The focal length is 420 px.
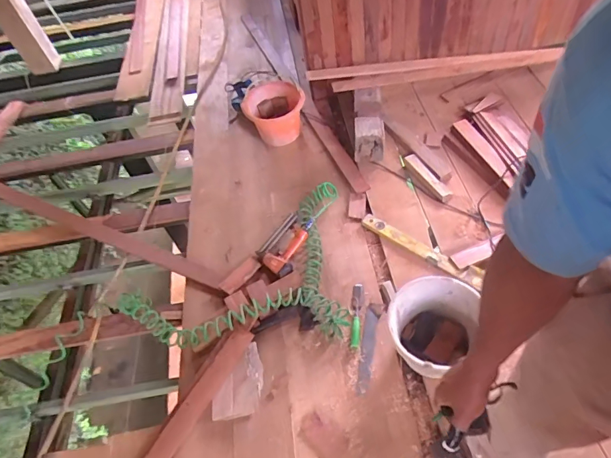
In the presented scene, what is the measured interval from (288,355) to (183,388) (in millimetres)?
351

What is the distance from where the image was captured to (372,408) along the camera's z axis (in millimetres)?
1206

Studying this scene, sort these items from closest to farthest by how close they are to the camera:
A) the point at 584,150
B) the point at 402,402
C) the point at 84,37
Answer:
the point at 584,150
the point at 402,402
the point at 84,37

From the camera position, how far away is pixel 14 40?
1902 mm

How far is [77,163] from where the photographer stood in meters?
1.840

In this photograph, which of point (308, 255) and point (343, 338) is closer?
point (343, 338)

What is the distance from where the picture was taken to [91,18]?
7.492ft

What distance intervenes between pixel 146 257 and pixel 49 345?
0.419 meters

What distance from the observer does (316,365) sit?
4.252 ft

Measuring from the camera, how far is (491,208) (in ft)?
4.830

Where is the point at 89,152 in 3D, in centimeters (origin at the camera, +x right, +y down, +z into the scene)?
(-90.4, -32.1, 180.1)

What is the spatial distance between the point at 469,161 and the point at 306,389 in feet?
3.472

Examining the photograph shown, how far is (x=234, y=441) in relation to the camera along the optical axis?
1195 millimetres

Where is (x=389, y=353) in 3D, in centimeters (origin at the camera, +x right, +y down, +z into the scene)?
(26.0, 38.2, 128.2)

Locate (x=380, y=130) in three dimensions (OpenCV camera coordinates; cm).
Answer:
(30.1, -39.5, 166.6)

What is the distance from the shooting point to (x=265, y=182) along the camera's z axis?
1.743 metres

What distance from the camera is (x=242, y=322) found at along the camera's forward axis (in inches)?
52.87

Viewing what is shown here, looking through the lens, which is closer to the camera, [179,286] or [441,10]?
[179,286]

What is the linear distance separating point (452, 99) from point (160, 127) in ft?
4.416

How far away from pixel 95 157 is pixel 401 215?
130.2 centimetres

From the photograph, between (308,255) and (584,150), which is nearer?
(584,150)

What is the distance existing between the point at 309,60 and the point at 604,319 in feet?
5.454

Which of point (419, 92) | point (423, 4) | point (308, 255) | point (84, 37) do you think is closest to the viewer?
point (308, 255)
